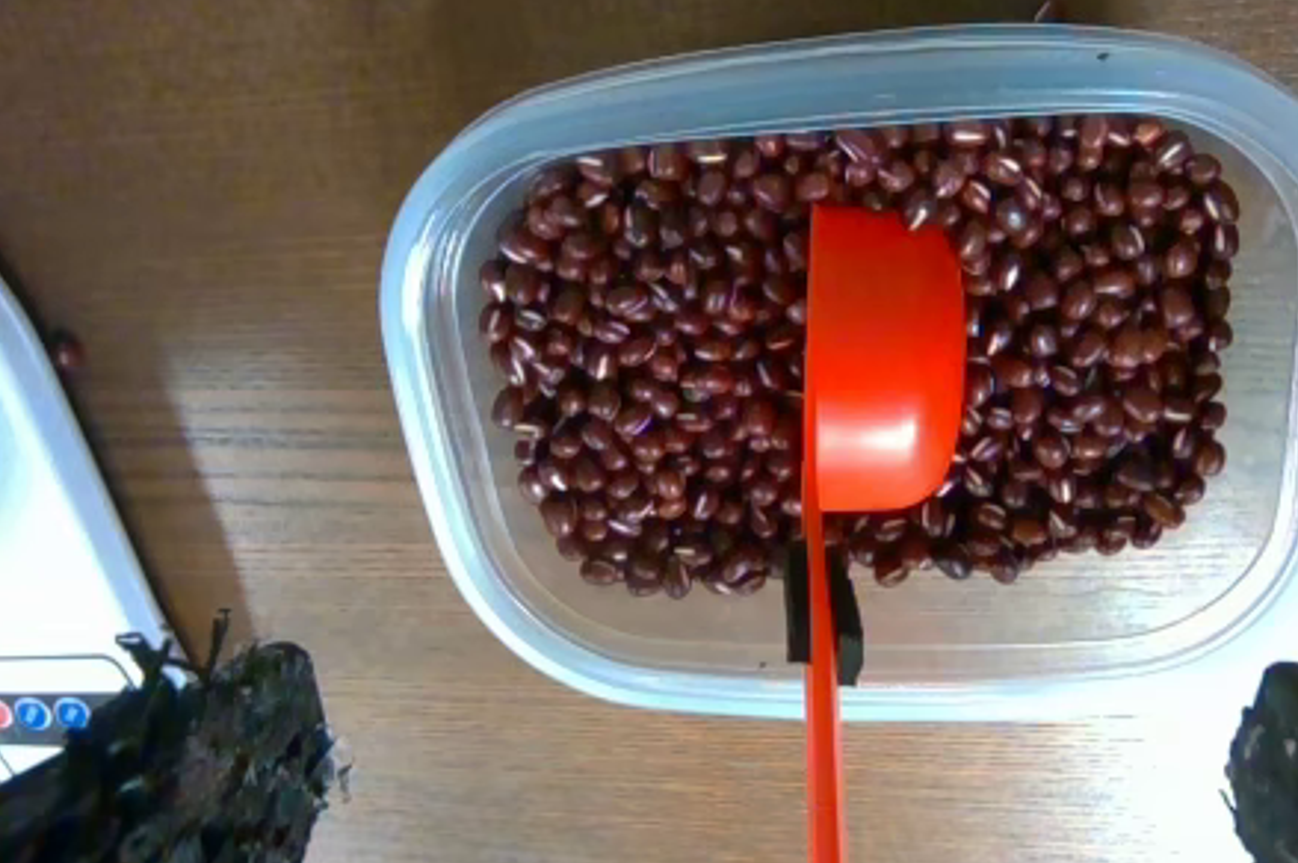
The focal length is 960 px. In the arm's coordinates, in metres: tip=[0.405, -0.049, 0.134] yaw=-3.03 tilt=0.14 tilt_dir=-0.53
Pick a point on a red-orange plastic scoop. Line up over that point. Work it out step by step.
Red-orange plastic scoop: pixel (882, 394)
Spot straight below the gripper: (843, 406)
Error right in the image ≈ 0.006 m
Error up in the image ≈ 0.002 m
Image right, in the arm's axes = (cos(yaw), sin(yaw)) = (cos(-3.03), sin(-3.03)) = (-0.994, -0.111)
Image up, in the arm's axes = (-sin(yaw), cos(yaw)) = (0.111, -0.994)
Move = error right × image right + error up × image up = 0.006 × (-0.994, -0.111) + 0.002 × (0.111, -0.994) = (-0.006, -0.003) m
New position = tip + move = (0.405, -0.049) + (-0.006, -0.003) = (0.399, -0.052) m
Length of the move = √((-0.006)² + (-0.003)²) = 0.007 m
Already lined up (within 0.02 m)? 0.007 < 0.02, so yes
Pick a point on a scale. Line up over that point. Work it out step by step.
Scale: pixel (4, 592)
Spot straight below the gripper: (843, 406)
Error right in the image ≈ -0.237 m
Error up in the image ≈ -0.089 m
Image right, in the arm's axes = (cos(yaw), sin(yaw)) = (cos(-3.03), sin(-3.03)) = (-0.994, -0.111)
Image up, in the arm's axes = (-sin(yaw), cos(yaw)) = (0.111, -0.994)
Move = error right × image right + error up × image up = -0.237 × (-0.994, -0.111) + (-0.089) × (0.111, -0.994) = (0.226, 0.115) m
New position = tip + move = (0.405, -0.049) + (0.226, 0.115) = (0.631, 0.066) m
Length of the move = √(0.226² + 0.115²) = 0.254 m
Already lined up (within 0.02 m)? 0.254 ≥ 0.02, so no
